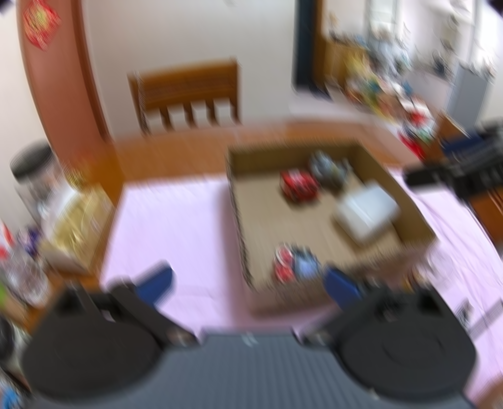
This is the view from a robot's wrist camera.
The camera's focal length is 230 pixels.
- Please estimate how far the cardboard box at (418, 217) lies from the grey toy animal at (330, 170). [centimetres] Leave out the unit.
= 16.2
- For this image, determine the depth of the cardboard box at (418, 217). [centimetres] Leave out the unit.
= 26.3
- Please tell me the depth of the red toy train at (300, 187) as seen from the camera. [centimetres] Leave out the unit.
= 34.6
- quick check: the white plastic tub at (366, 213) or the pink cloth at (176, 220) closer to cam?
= white plastic tub
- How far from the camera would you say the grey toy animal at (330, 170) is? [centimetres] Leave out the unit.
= 36.4
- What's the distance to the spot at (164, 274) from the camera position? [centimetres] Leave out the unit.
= 12.4
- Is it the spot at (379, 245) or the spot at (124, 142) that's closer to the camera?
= spot at (379, 245)
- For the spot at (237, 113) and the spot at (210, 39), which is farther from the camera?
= spot at (210, 39)
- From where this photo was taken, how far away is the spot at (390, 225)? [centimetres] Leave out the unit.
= 32.4
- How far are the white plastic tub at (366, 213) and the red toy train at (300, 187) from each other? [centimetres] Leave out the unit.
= 10.7
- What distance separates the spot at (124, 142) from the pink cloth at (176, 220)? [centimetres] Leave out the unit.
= 35.5
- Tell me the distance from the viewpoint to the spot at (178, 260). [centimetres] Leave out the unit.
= 30.5
